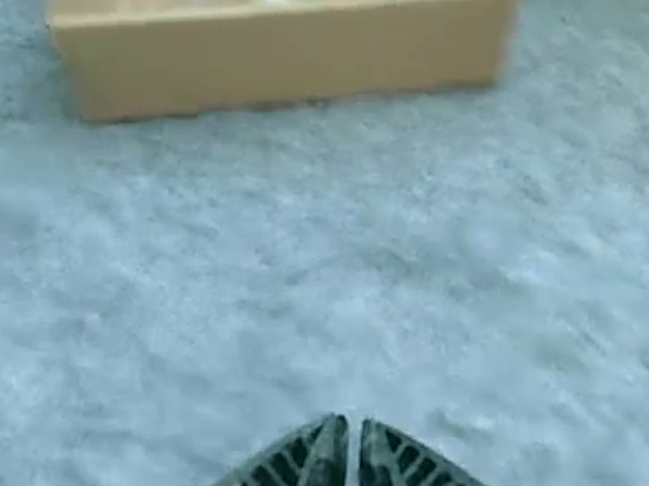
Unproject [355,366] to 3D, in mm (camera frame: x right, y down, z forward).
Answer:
(8, 34, 207)

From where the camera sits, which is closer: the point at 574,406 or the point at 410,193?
the point at 574,406

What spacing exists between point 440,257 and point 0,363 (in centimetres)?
12.7

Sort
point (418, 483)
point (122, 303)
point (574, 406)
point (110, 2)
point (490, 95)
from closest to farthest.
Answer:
point (418, 483), point (574, 406), point (122, 303), point (490, 95), point (110, 2)

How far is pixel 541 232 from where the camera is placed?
0.771ft

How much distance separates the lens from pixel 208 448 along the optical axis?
0.635 feet

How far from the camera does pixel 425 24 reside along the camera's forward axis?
25.5 cm

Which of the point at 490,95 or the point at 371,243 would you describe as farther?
the point at 490,95

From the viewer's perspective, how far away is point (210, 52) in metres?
0.26

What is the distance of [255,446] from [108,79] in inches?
5.32

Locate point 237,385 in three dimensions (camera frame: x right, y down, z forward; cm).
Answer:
(-2.4, 3.9, 20.5)

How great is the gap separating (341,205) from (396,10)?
0.07m

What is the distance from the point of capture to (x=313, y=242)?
236mm

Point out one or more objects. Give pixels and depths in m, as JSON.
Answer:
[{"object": "cardboard box", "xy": [287, 50], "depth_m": 0.258}]

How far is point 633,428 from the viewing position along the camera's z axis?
0.19 m

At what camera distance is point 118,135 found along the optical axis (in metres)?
0.27

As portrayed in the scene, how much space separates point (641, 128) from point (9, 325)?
21.7cm

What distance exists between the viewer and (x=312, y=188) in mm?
251
